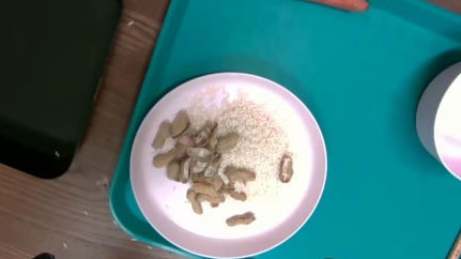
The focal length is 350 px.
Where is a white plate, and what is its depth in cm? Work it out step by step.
Position in the image: (195, 232)
Edges: (131, 165), (326, 165)
Size in pixels = 326 - 131 = 195 px
Physical size: about 18.7 cm
Distance = focal length * physical size / size in pixels = 350 * 18.7 / 195 = 33.6 cm
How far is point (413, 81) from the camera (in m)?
0.33
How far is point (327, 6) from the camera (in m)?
0.31
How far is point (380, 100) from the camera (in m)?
0.33
